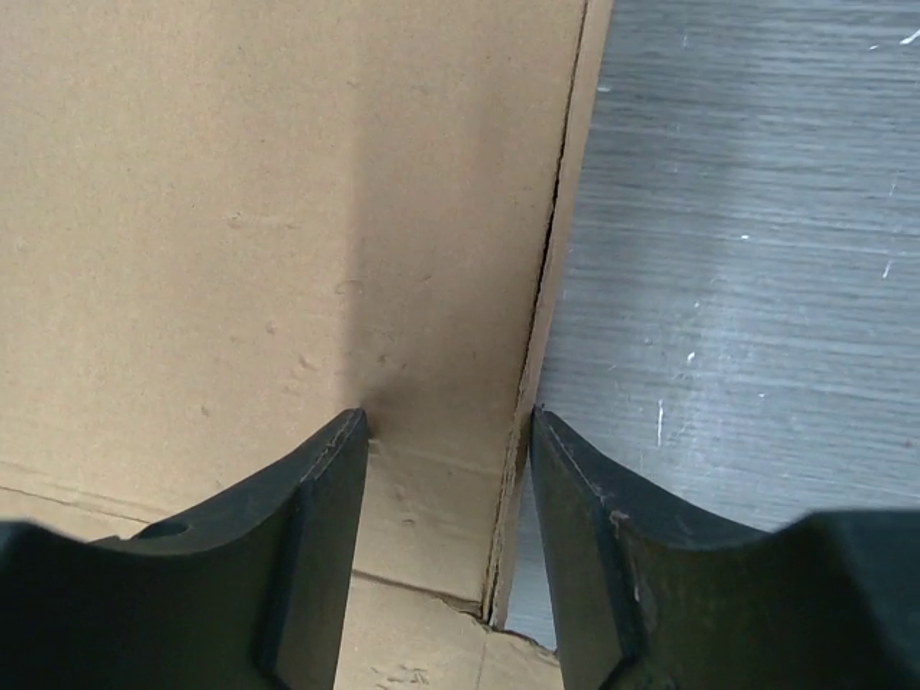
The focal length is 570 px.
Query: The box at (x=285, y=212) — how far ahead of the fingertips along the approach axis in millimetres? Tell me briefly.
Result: 43 mm more.
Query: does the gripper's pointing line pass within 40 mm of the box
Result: no
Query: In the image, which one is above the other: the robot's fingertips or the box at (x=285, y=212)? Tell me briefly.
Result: In the image, the box at (x=285, y=212) is above the robot's fingertips.
